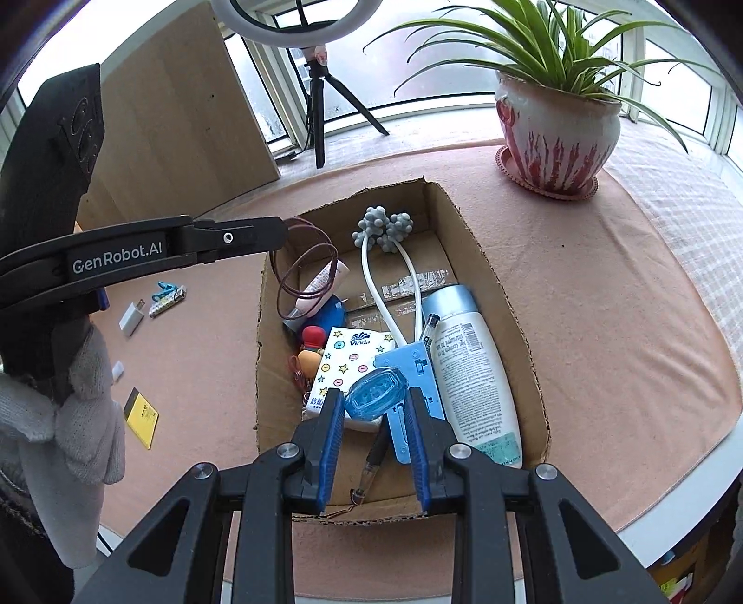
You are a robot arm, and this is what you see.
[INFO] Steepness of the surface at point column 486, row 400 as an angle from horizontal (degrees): 6°
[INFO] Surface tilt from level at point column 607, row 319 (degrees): 0°
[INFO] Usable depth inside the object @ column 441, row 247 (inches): 2 inches
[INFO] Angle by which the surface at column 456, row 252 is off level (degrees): 80°
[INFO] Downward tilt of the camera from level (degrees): 54°
